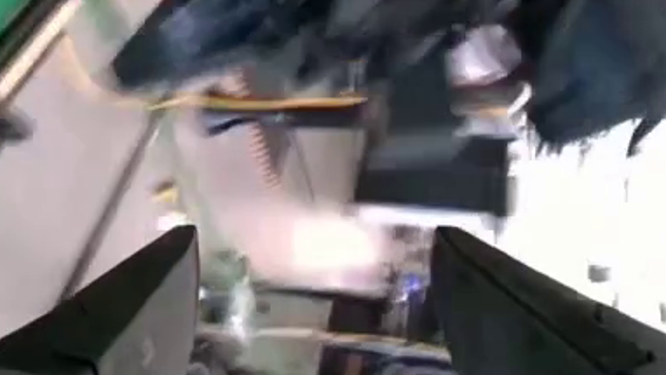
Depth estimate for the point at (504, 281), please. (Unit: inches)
3.3 in.

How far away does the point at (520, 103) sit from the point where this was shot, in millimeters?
254 mm.

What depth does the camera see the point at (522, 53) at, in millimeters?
250 mm.

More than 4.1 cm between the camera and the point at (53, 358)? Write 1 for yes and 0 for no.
1

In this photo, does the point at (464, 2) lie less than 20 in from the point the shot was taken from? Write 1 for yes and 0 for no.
1

